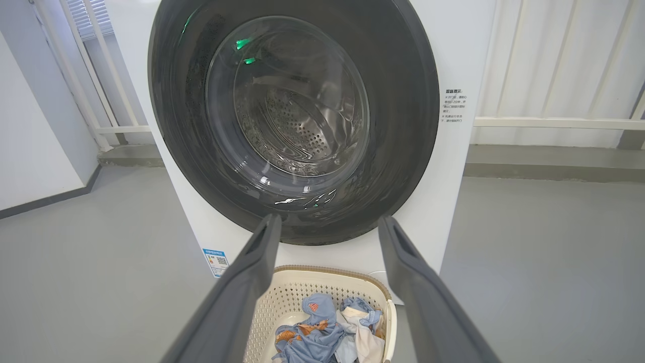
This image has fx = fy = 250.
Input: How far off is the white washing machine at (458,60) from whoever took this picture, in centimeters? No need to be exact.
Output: 32
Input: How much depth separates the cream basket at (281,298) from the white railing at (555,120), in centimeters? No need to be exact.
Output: 45
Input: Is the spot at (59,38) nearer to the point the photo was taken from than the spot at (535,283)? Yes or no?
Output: No
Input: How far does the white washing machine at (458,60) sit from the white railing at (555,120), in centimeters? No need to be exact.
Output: 109
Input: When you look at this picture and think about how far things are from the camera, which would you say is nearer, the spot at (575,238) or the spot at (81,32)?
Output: spot at (575,238)
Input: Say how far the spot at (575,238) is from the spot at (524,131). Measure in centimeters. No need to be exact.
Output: 63
